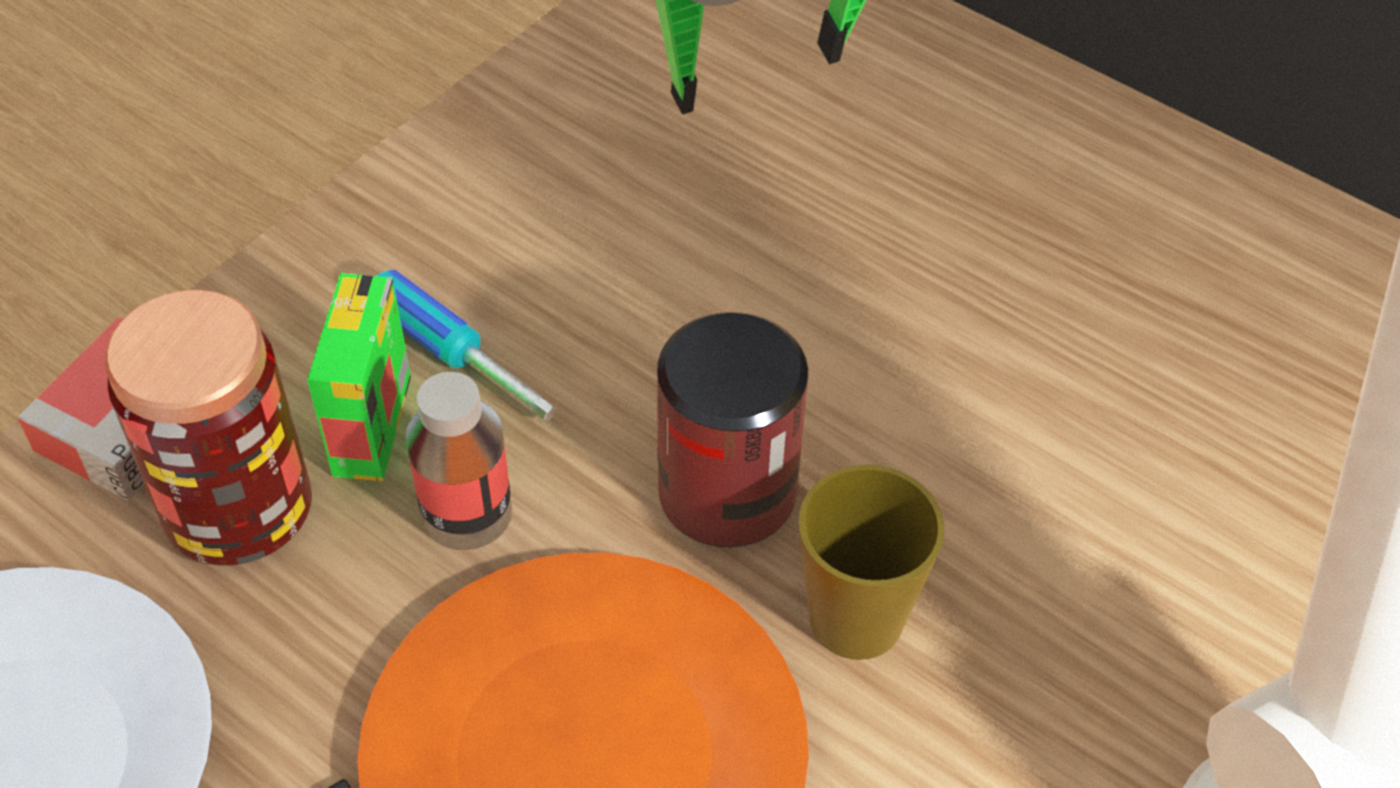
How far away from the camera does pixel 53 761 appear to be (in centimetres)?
84.1

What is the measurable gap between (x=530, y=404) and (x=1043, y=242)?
330 mm

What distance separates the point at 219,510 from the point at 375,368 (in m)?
0.106

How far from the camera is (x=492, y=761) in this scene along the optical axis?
2.768 ft

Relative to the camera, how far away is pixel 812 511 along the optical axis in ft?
2.779

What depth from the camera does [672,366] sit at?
2.815ft

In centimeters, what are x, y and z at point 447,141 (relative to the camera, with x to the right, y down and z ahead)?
(-15.8, -15.8, 110.8)

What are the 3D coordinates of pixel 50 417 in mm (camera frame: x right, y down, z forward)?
(-343, 12, 932)

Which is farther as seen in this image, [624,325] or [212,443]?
[624,325]

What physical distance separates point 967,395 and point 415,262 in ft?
1.091

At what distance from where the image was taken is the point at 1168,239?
1.064 metres

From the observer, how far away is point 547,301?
1028 millimetres

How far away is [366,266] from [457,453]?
8.74 inches

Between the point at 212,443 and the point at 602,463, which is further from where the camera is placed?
the point at 602,463

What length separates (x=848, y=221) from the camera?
3.511 feet

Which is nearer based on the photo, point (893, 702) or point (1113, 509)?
point (893, 702)

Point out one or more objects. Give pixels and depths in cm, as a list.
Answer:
- can (730, 427): 84.0 cm
- box (360, 377): 88.3 cm

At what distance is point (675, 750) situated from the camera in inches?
33.41
